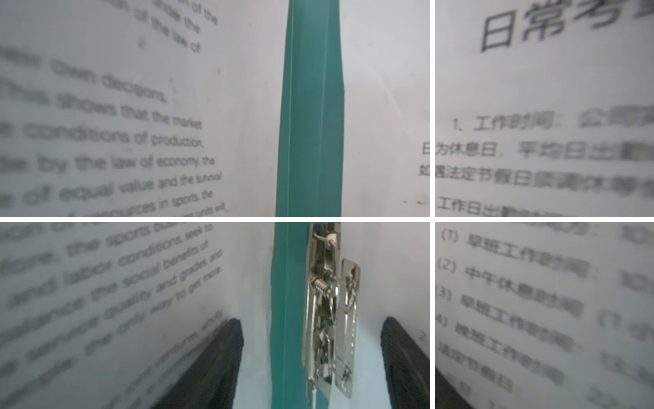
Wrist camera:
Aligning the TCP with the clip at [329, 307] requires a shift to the right.
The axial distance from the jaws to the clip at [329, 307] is 2.0 cm.
